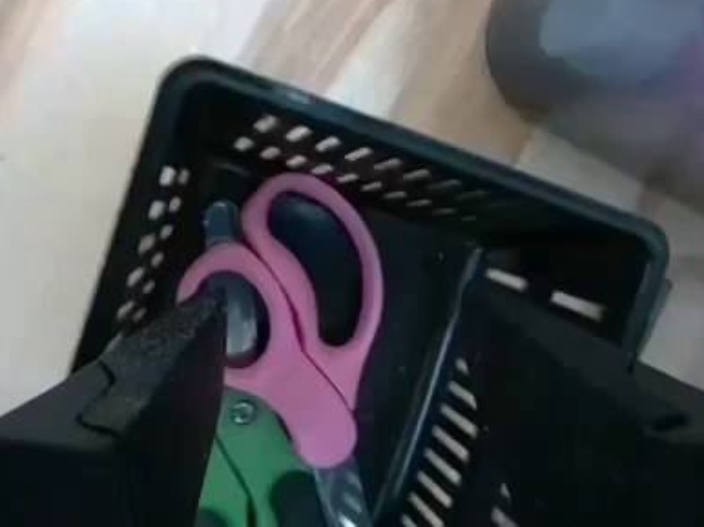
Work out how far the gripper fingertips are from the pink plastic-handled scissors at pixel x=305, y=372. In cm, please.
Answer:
4.4 cm.
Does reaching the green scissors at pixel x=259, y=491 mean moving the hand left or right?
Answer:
Left.
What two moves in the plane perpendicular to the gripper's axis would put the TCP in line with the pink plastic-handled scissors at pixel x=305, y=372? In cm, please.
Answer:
0.7 cm left; 3.4 cm down.
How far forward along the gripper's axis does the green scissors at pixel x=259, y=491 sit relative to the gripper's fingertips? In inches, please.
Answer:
0.9 in.
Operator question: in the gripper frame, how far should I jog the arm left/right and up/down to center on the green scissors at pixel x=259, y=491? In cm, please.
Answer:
1.8 cm left; 6.7 cm down.
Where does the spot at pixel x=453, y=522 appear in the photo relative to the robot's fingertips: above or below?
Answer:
Below.
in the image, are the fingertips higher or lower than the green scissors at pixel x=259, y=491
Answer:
Higher.
